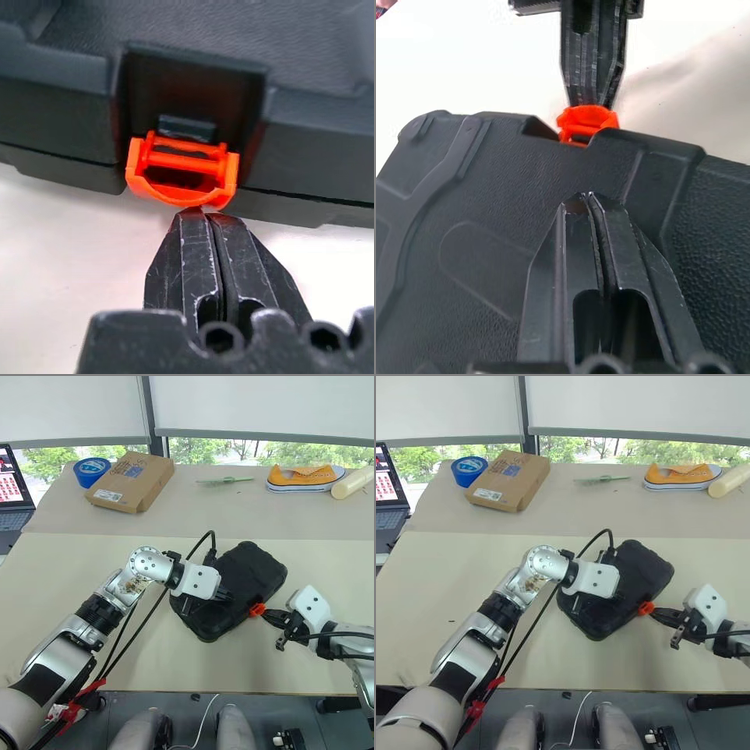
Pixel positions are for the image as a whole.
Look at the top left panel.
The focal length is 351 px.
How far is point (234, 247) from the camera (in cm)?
7.3
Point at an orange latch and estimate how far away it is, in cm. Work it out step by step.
Position in the image: (182, 169)
Edge pixels: (126, 162), (236, 180)
Span in pixels = sqrt((236 - 126)^2 + (180 - 162)^2) = 111 px
Physical span ≈ 2.5 cm
Distance from the camera = focal length * physical span / span in pixels = 351 * 2.5 / 111 = 7.9 cm
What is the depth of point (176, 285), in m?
0.06
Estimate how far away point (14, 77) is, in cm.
7.1
